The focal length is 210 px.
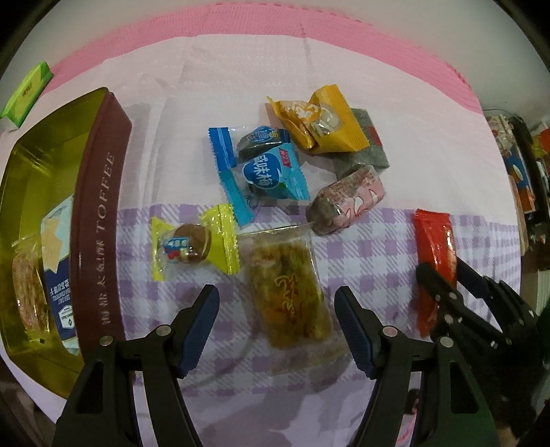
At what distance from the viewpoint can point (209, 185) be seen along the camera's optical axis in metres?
0.14

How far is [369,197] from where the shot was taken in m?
0.12

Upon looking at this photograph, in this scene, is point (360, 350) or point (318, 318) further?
point (318, 318)

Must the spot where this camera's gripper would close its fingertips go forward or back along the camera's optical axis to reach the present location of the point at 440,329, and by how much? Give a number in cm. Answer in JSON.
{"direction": "back", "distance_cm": 4.5}

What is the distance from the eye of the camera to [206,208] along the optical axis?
13.7 cm

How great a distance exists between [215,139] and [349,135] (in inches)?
3.58

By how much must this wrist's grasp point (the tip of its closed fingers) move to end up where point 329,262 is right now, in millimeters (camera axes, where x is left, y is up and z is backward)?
(-37, 14, -11)

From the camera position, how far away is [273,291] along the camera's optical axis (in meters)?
0.12

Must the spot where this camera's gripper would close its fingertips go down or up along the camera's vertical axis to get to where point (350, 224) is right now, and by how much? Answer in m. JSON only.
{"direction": "up", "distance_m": 0.040}

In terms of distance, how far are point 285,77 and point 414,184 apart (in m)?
0.16

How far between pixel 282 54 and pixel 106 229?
0.804 ft

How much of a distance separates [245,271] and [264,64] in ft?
0.67

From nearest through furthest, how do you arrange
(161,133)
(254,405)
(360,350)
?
(360,350) → (254,405) → (161,133)

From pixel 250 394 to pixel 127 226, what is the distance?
0.489ft

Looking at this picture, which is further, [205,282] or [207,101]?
[207,101]

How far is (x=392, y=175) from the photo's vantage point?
6.46 inches

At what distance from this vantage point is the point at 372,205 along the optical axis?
12.4 cm

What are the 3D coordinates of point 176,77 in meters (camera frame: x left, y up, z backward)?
(0.101, 0.157, -0.155)

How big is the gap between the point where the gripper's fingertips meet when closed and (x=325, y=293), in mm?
36

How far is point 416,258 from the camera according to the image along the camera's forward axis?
0.15 m

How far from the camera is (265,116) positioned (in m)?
0.16

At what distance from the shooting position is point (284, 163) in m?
0.12

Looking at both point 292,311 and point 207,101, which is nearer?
point 292,311

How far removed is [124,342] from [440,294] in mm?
190

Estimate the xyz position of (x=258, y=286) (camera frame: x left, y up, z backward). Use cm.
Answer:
(1.0, -3.1, -11.9)

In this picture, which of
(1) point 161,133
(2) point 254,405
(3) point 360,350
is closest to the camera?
(3) point 360,350

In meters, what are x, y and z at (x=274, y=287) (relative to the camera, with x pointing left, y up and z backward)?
(0.001, -0.032, -0.118)
